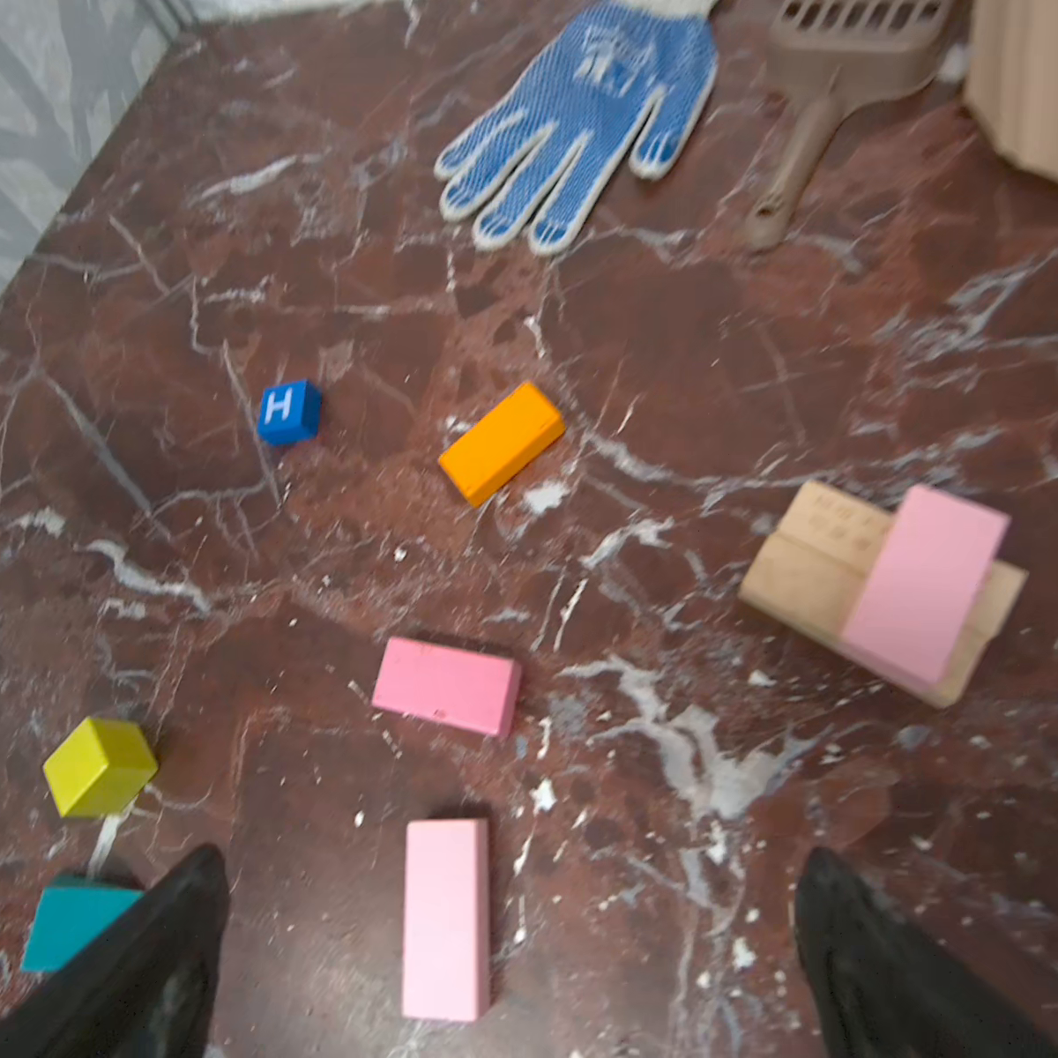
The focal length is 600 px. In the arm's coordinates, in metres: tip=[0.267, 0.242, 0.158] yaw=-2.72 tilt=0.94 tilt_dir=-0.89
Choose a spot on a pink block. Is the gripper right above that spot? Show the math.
Pink block: pixel (447, 879)
Where the gripper would land: (629, 844)
Error right in the picture ~ -0.067 m
Error up in the picture ~ -0.010 m
Picture right, in the arm's axes = (cos(yaw), sin(yaw)) = (cos(-2.72), sin(-2.72)) = (-0.912, -0.409)
Picture up, in the arm's axes = (-sin(yaw), cos(yaw)) = (0.409, -0.912)
Move = error right * picture right + error up * picture up = -0.067 * (-0.912, -0.409) + (-0.010) * (0.409, -0.912) = (0.057, 0.037) m
New position = tip + move = (0.267, 0.242) + (0.057, 0.037) = (0.324, 0.279) m
Distance to move = sqrt(0.057**2 + 0.037**2) = 0.068 m
Lined up (within 0.02 m)? 0.068 >= 0.02, so no
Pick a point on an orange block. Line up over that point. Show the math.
Orange block: pixel (517, 431)
Where the gripper would land: (629, 844)
Error right in the picture ~ -0.035 m
Error up in the picture ~ 0.168 m
Picture right, in the arm's axes = (cos(yaw), sin(yaw)) = (cos(-2.72), sin(-2.72)) = (-0.912, -0.409)
Picture up, in the arm's axes = (-sin(yaw), cos(yaw)) = (0.409, -0.912)
Move = error right * picture right + error up * picture up = -0.035 * (-0.912, -0.409) + 0.168 * (0.409, -0.912) = (0.101, -0.139) m
New position = tip + move = (0.267, 0.242) + (0.101, -0.139) = (0.368, 0.103) m
Distance to move = sqrt(0.101**2 + (-0.139)**2) = 0.172 m
Lined up before the move (within 0.02 m)? 0.172 >= 0.02, so no
